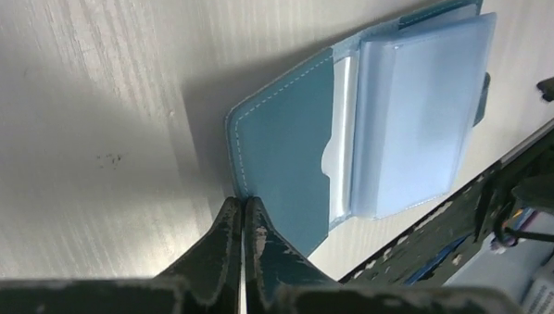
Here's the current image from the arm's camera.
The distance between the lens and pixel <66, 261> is 12 centimeters.
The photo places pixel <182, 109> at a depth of 13 centimeters.
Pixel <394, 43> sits 17 centimeters from the camera.
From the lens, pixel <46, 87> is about 10 centimeters away.
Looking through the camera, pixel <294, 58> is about 15 centimeters away.
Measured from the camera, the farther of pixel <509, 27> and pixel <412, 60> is pixel <509, 27>.
